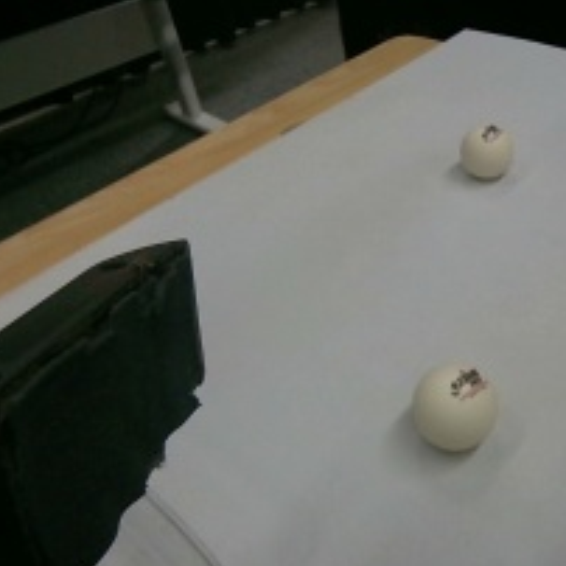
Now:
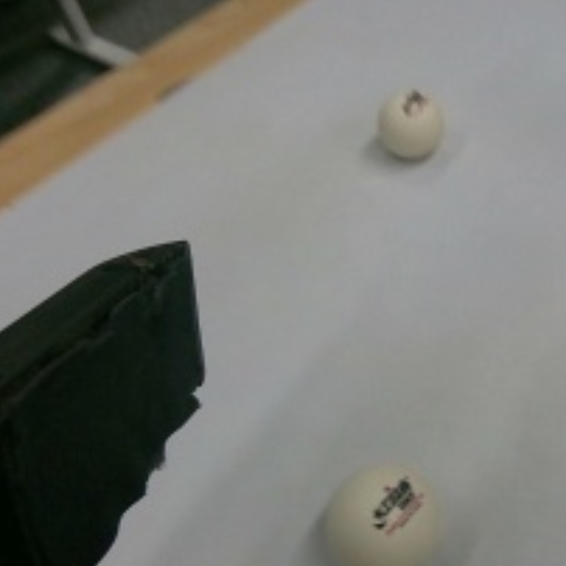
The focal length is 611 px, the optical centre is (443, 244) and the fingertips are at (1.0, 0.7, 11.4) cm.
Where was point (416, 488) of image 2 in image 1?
[482, 376]
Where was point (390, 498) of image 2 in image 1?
[463, 377]
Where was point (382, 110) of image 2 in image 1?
[464, 139]
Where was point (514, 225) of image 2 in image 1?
out of view
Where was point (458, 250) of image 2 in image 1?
[520, 245]
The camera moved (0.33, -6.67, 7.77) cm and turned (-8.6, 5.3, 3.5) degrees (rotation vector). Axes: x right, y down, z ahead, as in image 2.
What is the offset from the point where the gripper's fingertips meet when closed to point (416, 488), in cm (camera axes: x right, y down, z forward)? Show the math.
In image 1: (482, 376)
Lens distortion: small
Without the rotation = (482, 376) rotated by (8.6, -5.3, -3.5) degrees = (430, 281)
Parallax in y = 281 - 488 = -207 px
Pixels from centre = 281 - 244 = 37 px
Depth = (focal length * move down - pixels from centre * move ahead) / parallax = (611 * (-6.67) - 37 * 7.77) / (-207) = (-4075.37 - 287.49) / (-207) = -4362.86 / (-207) = 21.1 cm
Right of the camera = (x - centre x) * depth / focal length = (416 - 443) * 21.1 / 611 = -0.9 cm
Down from the camera = (y - centre y) * depth / focal length = (488 - 244) * 21.1 / 611 = 8.4 cm
From the fingertips = (right, down, depth) - fingertips = (-0.9, 8.4, 21.1) - (1.0, 0.7, 11.4) = (-1.9, 7.7, 9.7) cm
Is that point where the fingertips would close? no
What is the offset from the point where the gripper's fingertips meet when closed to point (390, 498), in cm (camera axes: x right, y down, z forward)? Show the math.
In image 1: (463, 377)
Lens distortion: small
Without the rotation = (463, 377) rotated by (8.6, -5.3, -3.5) degrees = (412, 284)
Parallax in y = 284 - 498 = -214 px
Pixels from centre = 284 - 244 = 40 px
Depth = (focal length * move down - pixels from centre * move ahead) / parallax = (611 * (-6.67) - 40 * 7.77) / (-214) = (-4075.37 - 310.8) / (-214) = -4386.17 / (-214) = 20.5 cm
Right of the camera = (x - centre x) * depth / focal length = (390 - 443) * 20.5 / 611 = -1.8 cm
Down from the camera = (y - centre y) * depth / focal length = (498 - 244) * 20.5 / 611 = 8.5 cm
From the fingertips = (right, down, depth) - fingertips = (-1.8, 8.5, 20.5) - (1.0, 0.7, 11.4) = (-2.8, 7.8, 9.1) cm
Is that point where the fingertips would close? no
